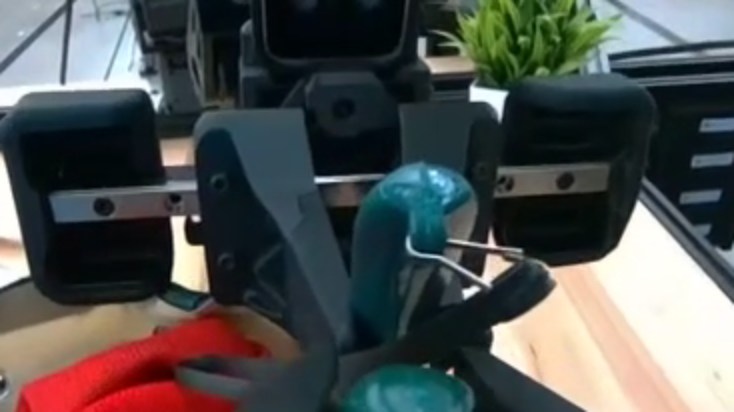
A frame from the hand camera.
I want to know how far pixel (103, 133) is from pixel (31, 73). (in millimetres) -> ~3481 mm
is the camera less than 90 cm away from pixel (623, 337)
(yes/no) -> yes
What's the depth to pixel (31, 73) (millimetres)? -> ~3197 mm
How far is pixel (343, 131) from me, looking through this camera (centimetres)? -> ~19.6 cm
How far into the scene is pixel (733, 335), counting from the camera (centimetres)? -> ~37.3 cm
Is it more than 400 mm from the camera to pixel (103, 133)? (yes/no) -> no
